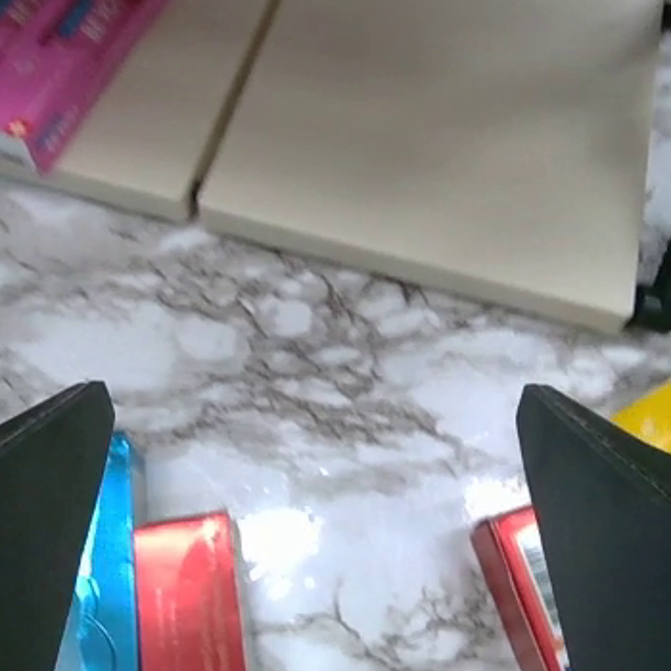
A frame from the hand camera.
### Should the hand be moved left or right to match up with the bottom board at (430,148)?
right

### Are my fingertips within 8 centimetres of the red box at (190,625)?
no

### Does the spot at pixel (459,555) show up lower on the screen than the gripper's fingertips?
yes

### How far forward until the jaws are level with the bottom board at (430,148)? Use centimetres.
25.0

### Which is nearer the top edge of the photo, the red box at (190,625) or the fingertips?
the fingertips

